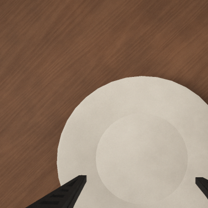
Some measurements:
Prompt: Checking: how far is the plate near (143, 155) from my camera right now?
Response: Maybe 186 mm.

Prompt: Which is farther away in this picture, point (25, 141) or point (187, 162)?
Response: Point (25, 141) sits farther back.

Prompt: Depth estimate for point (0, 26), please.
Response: Roughly 222 mm.

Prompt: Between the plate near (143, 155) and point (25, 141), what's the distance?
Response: I'd say 154 mm.

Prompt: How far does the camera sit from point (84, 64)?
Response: Estimated at 203 mm.

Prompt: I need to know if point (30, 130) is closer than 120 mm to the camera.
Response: no

